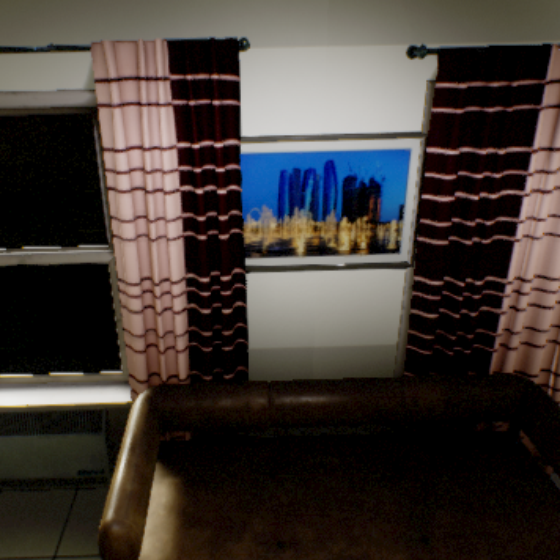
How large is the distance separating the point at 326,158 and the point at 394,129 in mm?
351

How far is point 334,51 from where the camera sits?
2313mm

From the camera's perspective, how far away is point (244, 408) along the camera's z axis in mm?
2620

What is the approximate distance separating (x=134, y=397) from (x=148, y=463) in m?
0.63

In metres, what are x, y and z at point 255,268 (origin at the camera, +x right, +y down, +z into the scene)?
(-0.14, -0.07, 2.70)

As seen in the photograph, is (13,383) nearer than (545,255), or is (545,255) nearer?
(545,255)

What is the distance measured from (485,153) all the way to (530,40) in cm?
56

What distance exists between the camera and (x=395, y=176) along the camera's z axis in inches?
102

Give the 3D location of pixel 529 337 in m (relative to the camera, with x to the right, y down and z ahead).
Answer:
(1.35, 0.31, 2.90)

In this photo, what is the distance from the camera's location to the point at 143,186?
2331 millimetres

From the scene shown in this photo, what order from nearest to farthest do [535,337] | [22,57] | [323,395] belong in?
1. [22,57]
2. [323,395]
3. [535,337]

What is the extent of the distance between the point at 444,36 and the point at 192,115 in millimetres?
1212

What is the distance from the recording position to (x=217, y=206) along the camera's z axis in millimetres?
2361

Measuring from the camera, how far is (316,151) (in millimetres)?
2489

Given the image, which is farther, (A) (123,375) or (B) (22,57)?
(A) (123,375)

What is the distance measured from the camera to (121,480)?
206 centimetres

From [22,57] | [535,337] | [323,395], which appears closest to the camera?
[22,57]

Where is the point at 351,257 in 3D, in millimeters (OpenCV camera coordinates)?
(370, -129, 2744)

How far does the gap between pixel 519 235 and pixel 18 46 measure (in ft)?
8.35

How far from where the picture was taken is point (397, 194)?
262cm

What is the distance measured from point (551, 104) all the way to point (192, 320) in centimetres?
200

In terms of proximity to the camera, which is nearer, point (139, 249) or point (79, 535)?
point (139, 249)

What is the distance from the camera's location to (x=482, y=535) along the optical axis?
240cm
